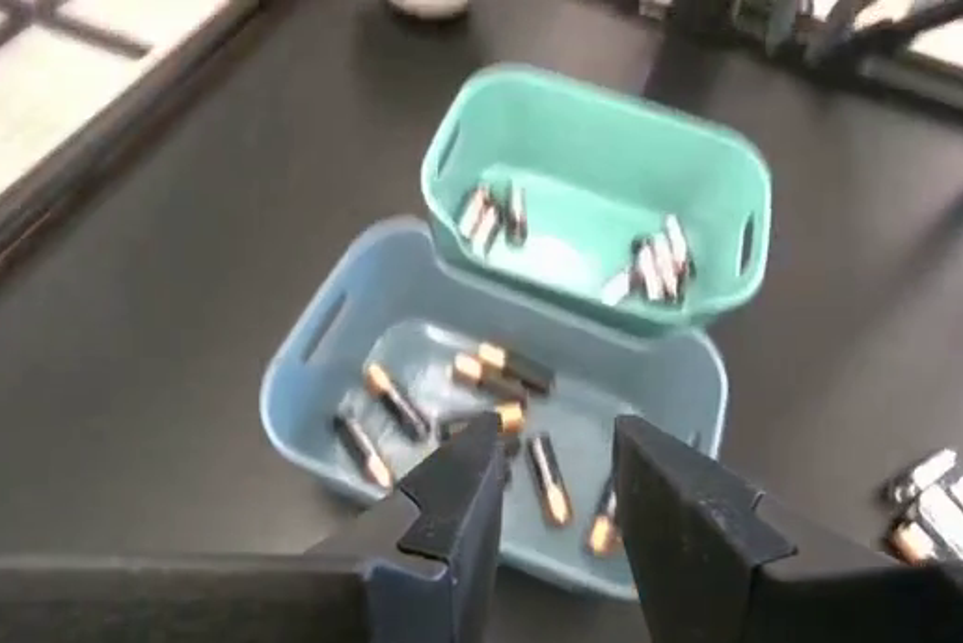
What's the distance between the gripper's fingertips and the black-and-copper battery at pixel column 382, row 388? A rough figure will do. Reply in plain English. Answer: Distance from the fingertips to the black-and-copper battery at pixel column 382, row 388: 245 mm.
What's the distance between the gripper's fingertips and the blue bin at pixel column 399, row 310? A rough figure will do. Reply in plain English. Answer: Distance from the fingertips to the blue bin at pixel column 399, row 310: 267 mm.
What's the distance between the gripper's fingertips and the teal bin at pixel column 615, row 161? A rough figure will do. Reply in plain English. Answer: Distance from the fingertips to the teal bin at pixel column 615, row 161: 372 mm.
